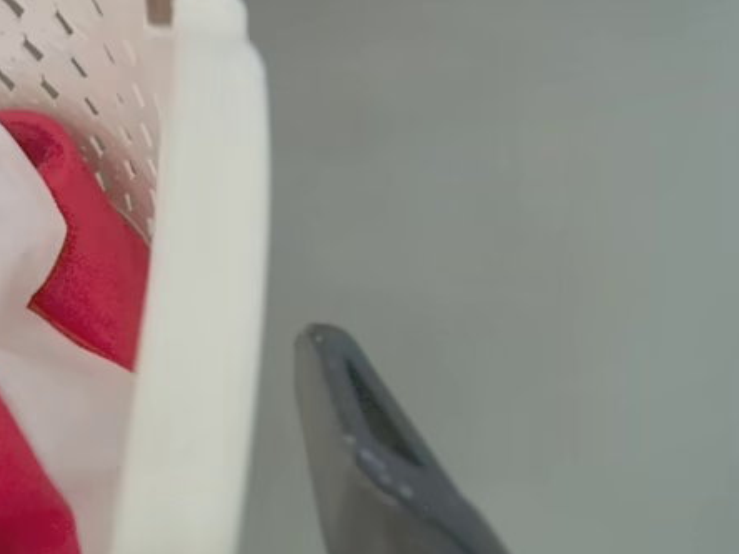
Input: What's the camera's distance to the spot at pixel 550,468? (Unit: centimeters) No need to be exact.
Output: About 25 centimeters
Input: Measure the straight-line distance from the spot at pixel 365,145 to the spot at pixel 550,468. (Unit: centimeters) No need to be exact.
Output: About 10 centimeters
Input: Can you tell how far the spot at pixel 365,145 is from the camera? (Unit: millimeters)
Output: About 250 millimeters
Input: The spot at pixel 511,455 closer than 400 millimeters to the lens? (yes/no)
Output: Yes
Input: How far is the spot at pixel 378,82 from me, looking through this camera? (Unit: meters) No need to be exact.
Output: About 0.26 meters
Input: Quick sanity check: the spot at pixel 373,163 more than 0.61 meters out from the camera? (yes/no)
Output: No
